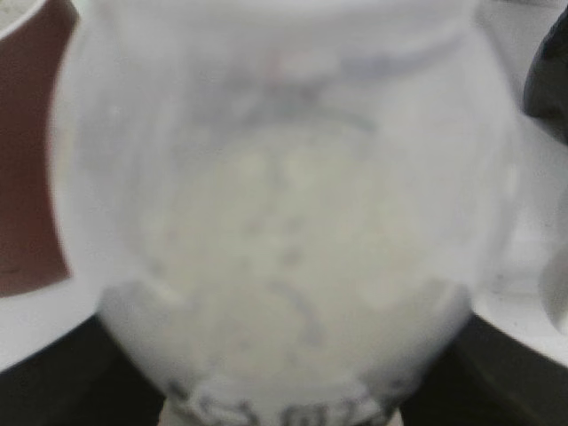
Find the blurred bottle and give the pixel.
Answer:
(284, 231)

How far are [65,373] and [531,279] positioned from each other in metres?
0.14

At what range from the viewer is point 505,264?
15.2cm

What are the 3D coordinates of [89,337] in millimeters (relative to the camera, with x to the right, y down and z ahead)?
(-37, 26, 82)

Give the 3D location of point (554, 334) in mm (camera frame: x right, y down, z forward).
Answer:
(83, 42, 136)

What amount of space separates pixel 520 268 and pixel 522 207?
0.097 ft

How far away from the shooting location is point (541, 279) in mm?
149

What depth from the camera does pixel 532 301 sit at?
14.3 cm

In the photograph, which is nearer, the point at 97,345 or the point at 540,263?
the point at 97,345

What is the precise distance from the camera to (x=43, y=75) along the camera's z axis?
0.11m

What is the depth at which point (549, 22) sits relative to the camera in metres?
0.26

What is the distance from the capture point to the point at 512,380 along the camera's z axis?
6.8 centimetres

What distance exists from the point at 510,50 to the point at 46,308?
254 millimetres

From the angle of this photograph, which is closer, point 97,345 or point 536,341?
point 97,345

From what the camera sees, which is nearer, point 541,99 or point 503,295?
point 503,295

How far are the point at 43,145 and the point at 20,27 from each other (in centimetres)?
2.8

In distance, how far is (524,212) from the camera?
168mm

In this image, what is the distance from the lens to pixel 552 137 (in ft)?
0.64
